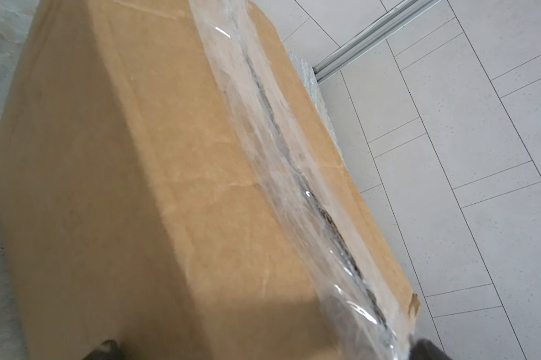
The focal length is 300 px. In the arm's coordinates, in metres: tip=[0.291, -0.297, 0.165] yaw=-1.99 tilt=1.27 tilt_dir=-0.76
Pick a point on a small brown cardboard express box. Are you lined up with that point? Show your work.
Small brown cardboard express box: at (153, 258)
Where the gripper would land if lowered vertically: (262, 357)
Gap right in the image ≈ -0.042 m
Gap up in the image ≈ 0.018 m
Image right, in the arm's axes = (cos(yaw), sin(yaw)) = (cos(-1.99), sin(-1.99)) = (-0.407, -0.913)
Image up, in the arm's axes = (-sin(yaw), cos(yaw)) = (0.913, -0.407)
Move = gap right × image right + gap up × image up = -0.042 × (-0.407, -0.913) + 0.018 × (0.913, -0.407) = (0.034, 0.031) m
Target = tip + move = (0.291, -0.297) + (0.034, 0.031) = (0.325, -0.266) m
Length of the move = √(0.034² + 0.031²) = 0.046 m
Lined up (within 0.02 m)? 0.046 ≥ 0.02, so no
